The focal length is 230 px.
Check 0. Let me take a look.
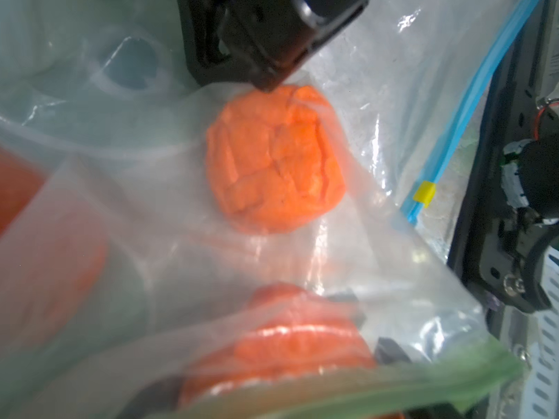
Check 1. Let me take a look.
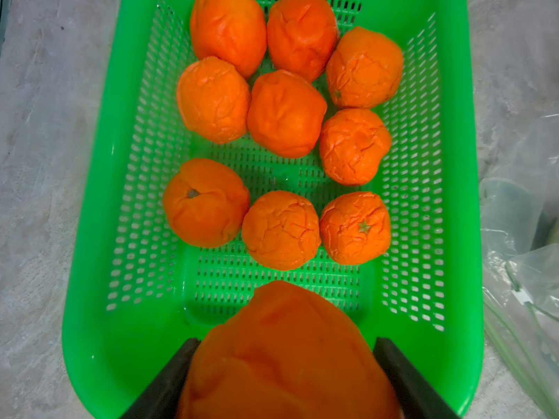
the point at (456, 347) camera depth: 14.4 cm
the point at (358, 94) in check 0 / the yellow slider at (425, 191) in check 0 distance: 7.9 cm
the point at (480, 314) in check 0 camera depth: 16.7 cm
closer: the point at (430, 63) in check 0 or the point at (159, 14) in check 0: The point at (159, 14) in check 0
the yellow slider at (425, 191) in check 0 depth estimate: 14.6 cm
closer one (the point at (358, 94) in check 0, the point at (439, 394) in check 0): The point at (439, 394) in check 0
